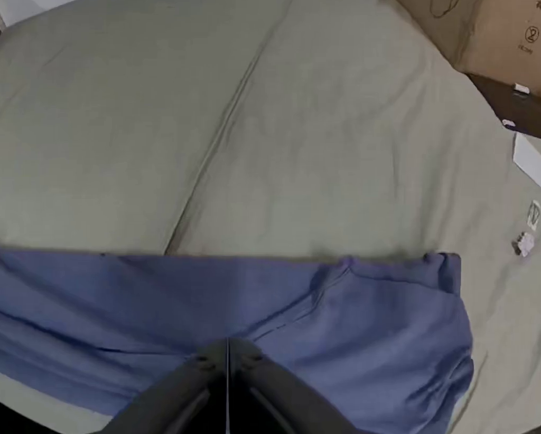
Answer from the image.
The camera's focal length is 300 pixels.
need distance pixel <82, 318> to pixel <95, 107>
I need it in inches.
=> 13.0 inches.
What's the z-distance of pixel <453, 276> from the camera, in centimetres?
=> 26.7 centimetres.
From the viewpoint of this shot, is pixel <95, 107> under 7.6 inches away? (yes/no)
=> No.
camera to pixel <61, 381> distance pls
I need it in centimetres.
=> 20.1 centimetres.
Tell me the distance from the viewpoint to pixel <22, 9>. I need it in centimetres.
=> 73.1 centimetres.
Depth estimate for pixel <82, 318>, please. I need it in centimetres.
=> 23.1 centimetres.
